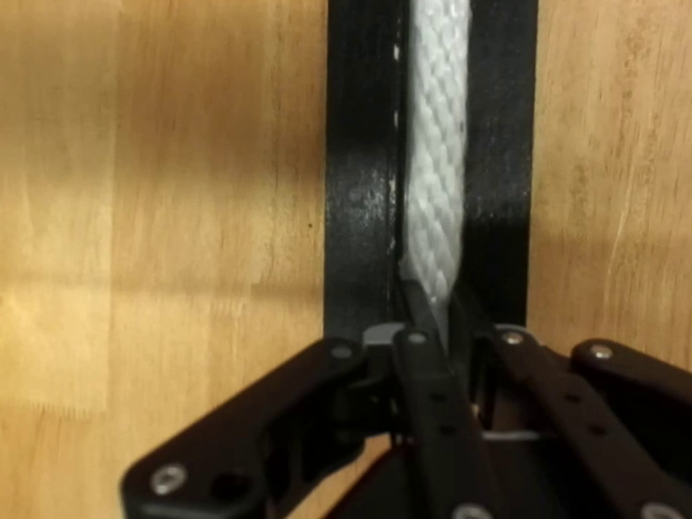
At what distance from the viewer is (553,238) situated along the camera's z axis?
221 millimetres

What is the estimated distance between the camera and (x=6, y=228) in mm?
281

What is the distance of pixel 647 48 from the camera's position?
20.9cm

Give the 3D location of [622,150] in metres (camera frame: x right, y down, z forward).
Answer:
(0.111, -0.044, 0.213)

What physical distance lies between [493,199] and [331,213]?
53 mm

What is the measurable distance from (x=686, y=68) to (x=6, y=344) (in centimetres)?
34.7

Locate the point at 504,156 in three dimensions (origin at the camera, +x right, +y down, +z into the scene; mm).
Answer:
(49, -32, 165)

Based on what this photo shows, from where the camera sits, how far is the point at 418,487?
7.7 cm

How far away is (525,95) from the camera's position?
16.3cm

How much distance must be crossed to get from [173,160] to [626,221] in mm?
204

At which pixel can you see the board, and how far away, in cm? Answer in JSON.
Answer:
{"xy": [356, 180], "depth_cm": 17.9}

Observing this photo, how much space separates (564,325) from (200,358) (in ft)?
0.555

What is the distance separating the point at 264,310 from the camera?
0.251 m

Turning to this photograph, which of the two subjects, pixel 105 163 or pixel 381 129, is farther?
pixel 105 163

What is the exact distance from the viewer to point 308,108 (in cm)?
24.1

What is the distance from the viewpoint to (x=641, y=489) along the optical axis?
0.241 ft

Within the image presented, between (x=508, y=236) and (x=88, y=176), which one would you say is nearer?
(x=508, y=236)

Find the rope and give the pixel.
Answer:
[437, 130]

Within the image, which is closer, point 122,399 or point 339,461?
point 339,461
